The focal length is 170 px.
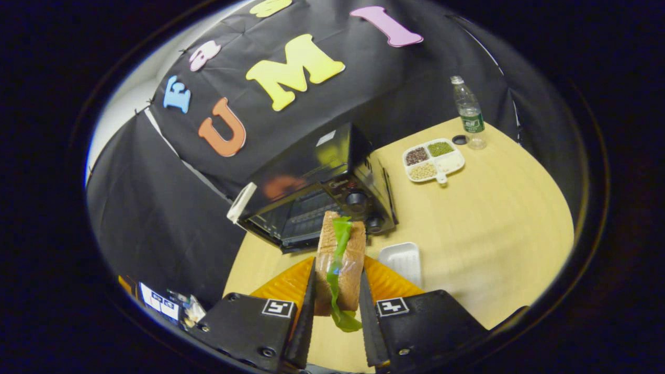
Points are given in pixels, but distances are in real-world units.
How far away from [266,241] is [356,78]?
65.3cm

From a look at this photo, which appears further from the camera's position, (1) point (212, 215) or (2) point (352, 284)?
(1) point (212, 215)

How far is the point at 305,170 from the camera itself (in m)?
0.315

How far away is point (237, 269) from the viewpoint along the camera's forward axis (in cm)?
57.1

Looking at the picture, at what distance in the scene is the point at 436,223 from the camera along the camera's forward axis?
0.909 ft

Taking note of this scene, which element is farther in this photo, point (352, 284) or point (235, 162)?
point (235, 162)

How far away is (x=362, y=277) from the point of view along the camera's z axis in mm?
100

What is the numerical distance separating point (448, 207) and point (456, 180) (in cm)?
9.0

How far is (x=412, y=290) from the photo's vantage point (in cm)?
7.2

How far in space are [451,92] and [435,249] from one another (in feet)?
2.045

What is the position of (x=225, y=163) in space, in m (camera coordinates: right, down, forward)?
(-0.596, -0.150, 0.787)

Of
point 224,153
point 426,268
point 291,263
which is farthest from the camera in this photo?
point 224,153

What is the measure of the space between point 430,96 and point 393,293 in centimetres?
67.2

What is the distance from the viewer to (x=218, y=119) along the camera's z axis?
1.983ft

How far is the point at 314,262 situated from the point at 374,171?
249mm

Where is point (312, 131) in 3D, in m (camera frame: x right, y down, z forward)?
(-0.079, -0.251, 0.630)

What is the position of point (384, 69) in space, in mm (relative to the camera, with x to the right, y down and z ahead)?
(178, -464, 416)

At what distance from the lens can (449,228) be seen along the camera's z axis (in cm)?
24.8

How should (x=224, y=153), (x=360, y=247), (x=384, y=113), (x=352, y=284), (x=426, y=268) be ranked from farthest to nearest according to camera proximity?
(x=224, y=153) > (x=384, y=113) > (x=426, y=268) > (x=360, y=247) > (x=352, y=284)

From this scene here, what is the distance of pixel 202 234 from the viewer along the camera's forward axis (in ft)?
2.403

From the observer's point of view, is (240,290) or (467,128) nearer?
(467,128)

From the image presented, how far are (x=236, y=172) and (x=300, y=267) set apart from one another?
88.7 cm

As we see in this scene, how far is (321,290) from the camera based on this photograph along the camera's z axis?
0.099 m
